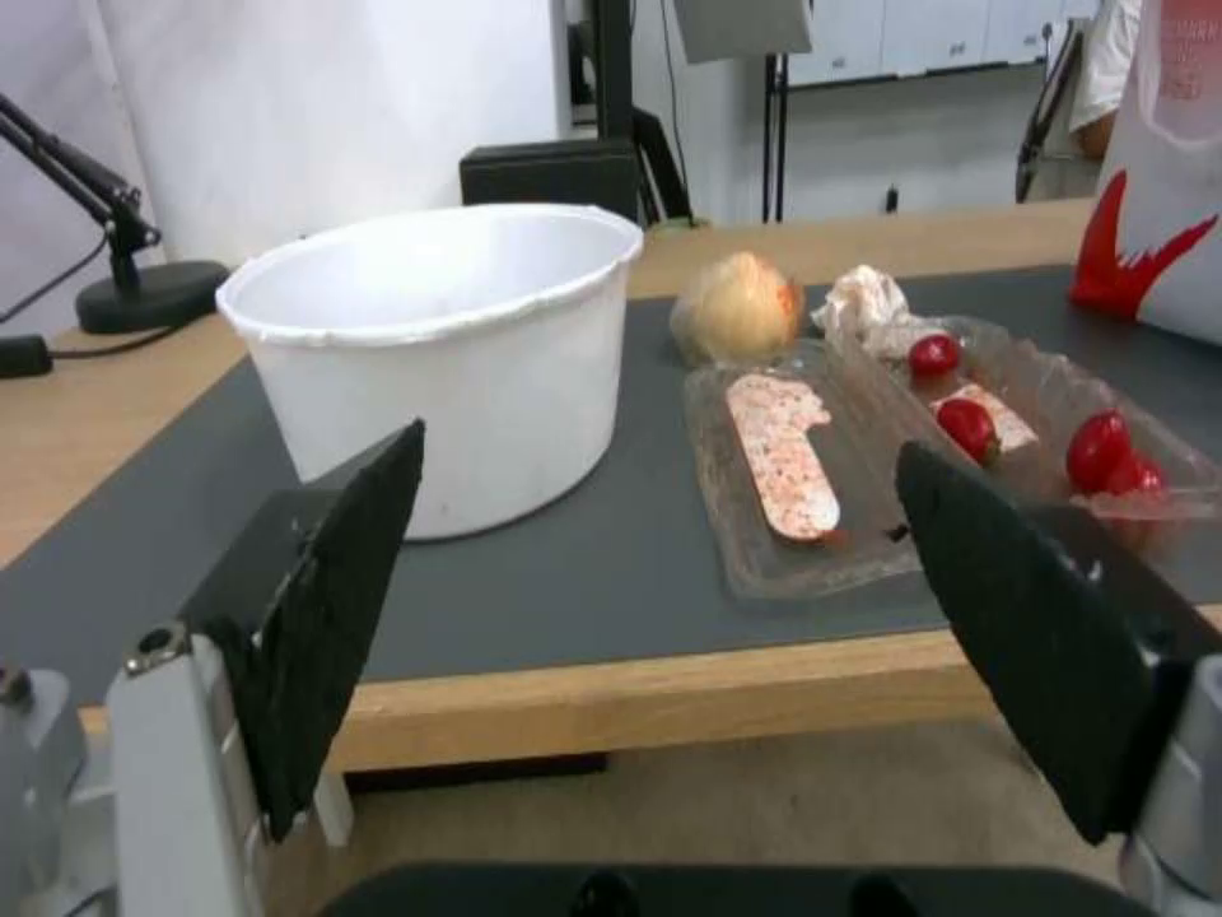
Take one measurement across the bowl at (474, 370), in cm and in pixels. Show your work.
Physical size ≈ 18.0 cm
Edges: (266, 393), (621, 354)
Size in pixels = √((621 − 266)² + (393 − 354)²) = 357 px
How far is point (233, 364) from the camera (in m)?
0.522
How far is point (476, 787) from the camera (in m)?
1.168
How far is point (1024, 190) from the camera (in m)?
2.076
